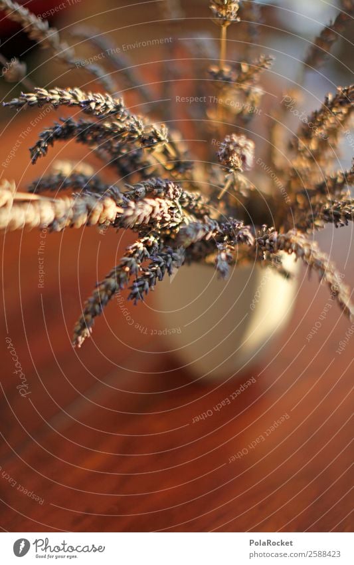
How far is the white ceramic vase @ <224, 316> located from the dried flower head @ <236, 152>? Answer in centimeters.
I get 10.0cm.
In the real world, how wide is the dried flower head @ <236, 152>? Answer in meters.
Roughly 0.018m.
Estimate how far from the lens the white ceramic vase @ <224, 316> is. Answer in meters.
0.380m.
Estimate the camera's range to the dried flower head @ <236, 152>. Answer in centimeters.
It's 31.9cm away.
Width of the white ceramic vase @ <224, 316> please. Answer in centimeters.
Somewhere near 7.9cm.
